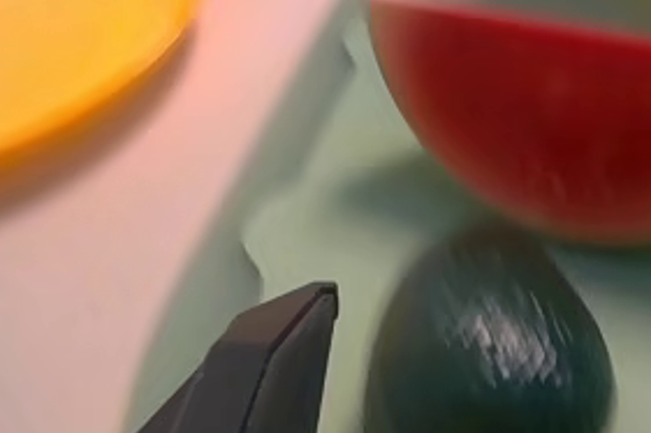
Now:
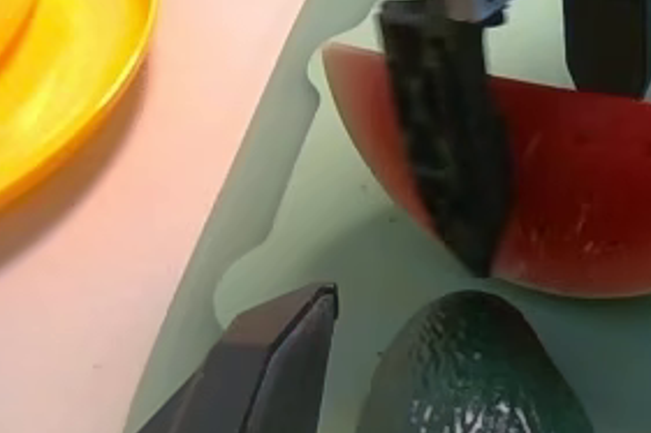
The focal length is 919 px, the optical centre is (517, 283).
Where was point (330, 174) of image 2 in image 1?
[360, 129]
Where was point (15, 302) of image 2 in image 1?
[52, 229]
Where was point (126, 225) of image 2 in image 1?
[164, 168]
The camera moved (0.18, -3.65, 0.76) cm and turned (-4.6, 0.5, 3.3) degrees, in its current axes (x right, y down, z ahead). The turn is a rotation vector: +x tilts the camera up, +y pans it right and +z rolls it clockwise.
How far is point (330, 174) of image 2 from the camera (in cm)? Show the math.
Match in image 1: (360, 129)
Lens distortion: small
With the camera's turn undone = (360, 129) rotated by (4.6, -0.5, -3.3) degrees = (338, 61)
Parallax in y = 61 − 174 = -113 px
Pixels from centre = 61 − 283 = -222 px
Depth = (focal length × move down − pixels from centre × move ahead) / parallax = (919 × (-3.65) − (-222) × 0.76) / (-113) = (-3354.35 − (-168.72)) / (-113) = -3185.63 / (-113) = 28.2 cm
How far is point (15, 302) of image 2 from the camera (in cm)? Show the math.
Match in image 1: (52, 229)
Lens distortion: small
With the camera's turn undone = (52, 229) rotated by (4.6, -0.5, -3.3) degrees = (34, 182)
Parallax in y = 182 − 302 = -120 px
Pixels from centre = 182 − 283 = -101 px
Depth = (focal length × move down − pixels from centre × move ahead) / parallax = (919 × (-3.65) − (-101) × 0.76) / (-120) = (-3354.35 − (-76.76)) / (-120) = -3277.59 / (-120) = 27.3 cm
